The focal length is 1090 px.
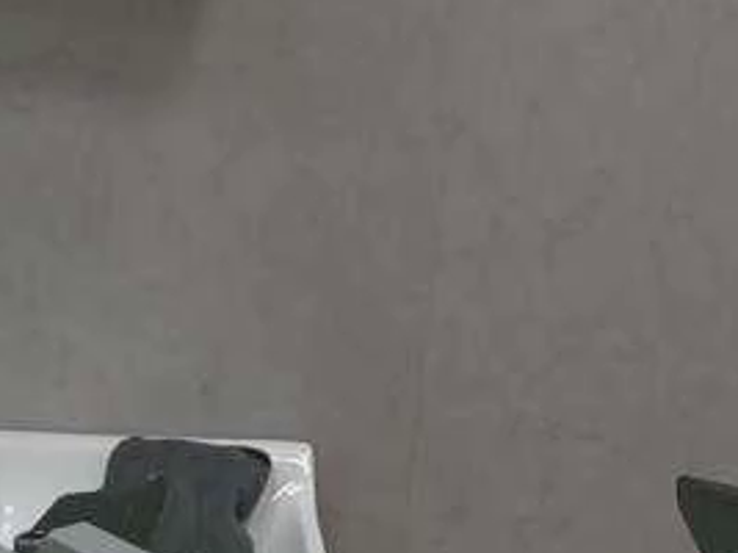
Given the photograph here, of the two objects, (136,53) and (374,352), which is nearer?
(136,53)

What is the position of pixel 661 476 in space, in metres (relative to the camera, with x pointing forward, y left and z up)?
(0.864, -0.233, -0.159)

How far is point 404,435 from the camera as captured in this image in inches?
32.28

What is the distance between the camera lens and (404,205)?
0.778 meters

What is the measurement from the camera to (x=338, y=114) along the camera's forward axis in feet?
2.472

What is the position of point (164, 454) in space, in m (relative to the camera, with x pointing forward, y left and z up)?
(0.729, 0.138, -0.119)

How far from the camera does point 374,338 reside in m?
0.798

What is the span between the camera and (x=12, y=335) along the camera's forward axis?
75.0 cm

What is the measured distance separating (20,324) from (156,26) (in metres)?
0.226

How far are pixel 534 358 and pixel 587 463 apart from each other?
100mm

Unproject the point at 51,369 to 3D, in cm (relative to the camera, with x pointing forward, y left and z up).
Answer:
(76.0, 22.3, -6.5)

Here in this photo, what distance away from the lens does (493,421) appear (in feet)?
2.722

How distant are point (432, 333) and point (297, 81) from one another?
21.0cm

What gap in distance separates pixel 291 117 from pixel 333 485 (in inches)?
10.96

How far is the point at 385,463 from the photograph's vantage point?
82.3 cm

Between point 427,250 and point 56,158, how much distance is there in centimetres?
26.7

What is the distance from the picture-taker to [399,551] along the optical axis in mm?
842

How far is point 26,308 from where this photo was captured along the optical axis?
74.7 centimetres

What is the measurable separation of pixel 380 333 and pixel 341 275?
0.053 metres
